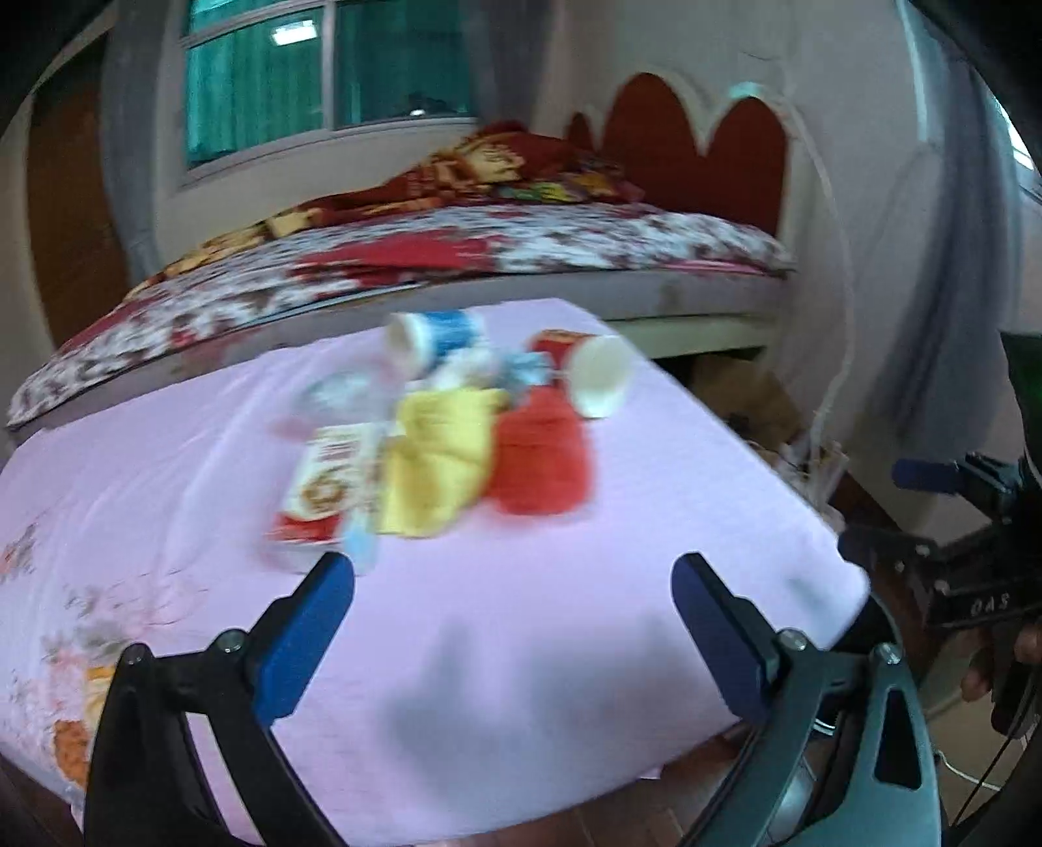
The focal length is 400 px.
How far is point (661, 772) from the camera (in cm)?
13.0
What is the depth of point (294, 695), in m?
0.068
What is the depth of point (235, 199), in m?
1.304
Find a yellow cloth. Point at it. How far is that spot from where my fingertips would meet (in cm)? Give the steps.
Where the fingertips would meet: at (507, 549), depth: about 13.1 cm
Yellow cloth: at (439, 457), depth: about 25.2 cm
Forward = object depth - fingertip depth = 25.2 - 13.1 = 12.1 cm
Right of the fingertips: about -4.3 cm
Down from the fingertips: about -2.7 cm
Straight-line distance = sqrt(forward^2 + right^2 + down^2) = sqrt(12.1^2 + (-4.3)^2 + (-2.7)^2) = 13.1 cm
